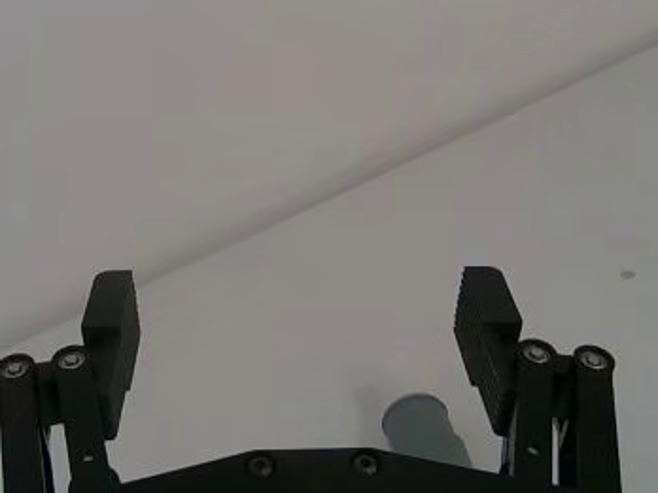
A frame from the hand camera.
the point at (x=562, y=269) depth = 14.5 inches
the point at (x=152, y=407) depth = 12.1 inches
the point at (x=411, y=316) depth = 13.6 inches
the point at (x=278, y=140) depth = 16.1 inches
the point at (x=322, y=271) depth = 14.8 inches
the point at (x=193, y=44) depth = 13.8 inches
